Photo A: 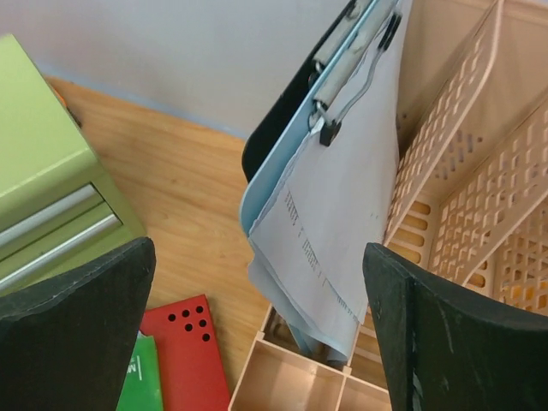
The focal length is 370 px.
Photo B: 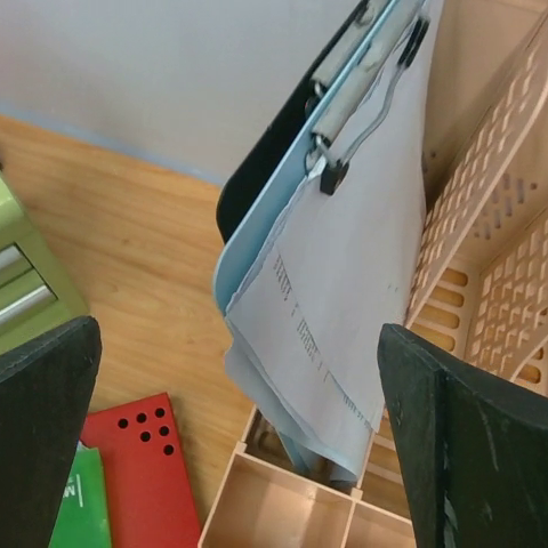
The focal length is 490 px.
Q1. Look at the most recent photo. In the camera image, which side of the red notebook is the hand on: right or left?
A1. right

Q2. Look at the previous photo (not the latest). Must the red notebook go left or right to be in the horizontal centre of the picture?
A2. right

